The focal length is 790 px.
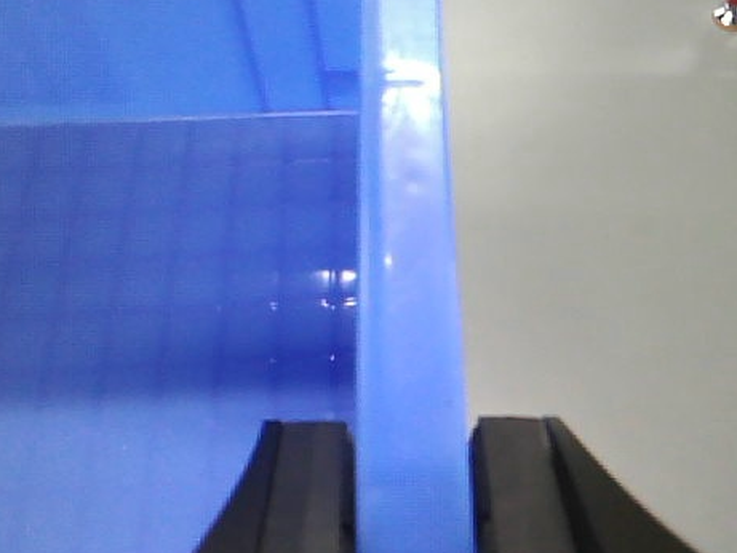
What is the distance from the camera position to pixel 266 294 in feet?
0.98

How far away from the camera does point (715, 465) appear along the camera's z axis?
1.23m

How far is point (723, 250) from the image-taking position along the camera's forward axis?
144.0 centimetres

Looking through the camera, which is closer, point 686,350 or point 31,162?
point 31,162

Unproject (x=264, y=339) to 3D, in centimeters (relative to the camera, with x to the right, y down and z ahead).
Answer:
(-3.7, 2.3, 28.6)

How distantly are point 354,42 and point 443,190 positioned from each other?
0.659ft

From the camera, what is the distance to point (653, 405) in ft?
4.21

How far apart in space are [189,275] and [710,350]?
123.0 centimetres

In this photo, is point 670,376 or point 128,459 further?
point 670,376

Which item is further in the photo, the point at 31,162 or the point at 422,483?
the point at 31,162

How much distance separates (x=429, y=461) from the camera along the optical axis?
0.10 m

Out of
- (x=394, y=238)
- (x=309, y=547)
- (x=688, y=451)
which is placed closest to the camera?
(x=309, y=547)

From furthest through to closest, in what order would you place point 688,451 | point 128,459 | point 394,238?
1. point 688,451
2. point 128,459
3. point 394,238

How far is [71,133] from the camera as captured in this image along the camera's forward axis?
0.31 metres

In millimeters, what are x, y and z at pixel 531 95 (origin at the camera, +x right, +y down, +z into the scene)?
(355, -395, 1695)

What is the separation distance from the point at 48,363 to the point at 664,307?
4.166 ft

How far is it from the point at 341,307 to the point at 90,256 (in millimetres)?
100

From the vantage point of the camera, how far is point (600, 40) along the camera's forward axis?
5.782 ft

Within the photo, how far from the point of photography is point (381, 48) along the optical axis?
143 mm

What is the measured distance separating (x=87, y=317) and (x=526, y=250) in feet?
4.12

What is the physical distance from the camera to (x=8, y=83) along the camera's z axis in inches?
12.48

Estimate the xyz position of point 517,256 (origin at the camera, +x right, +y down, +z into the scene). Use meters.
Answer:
(0.282, -0.037, 1.482)

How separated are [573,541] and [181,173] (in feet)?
0.83
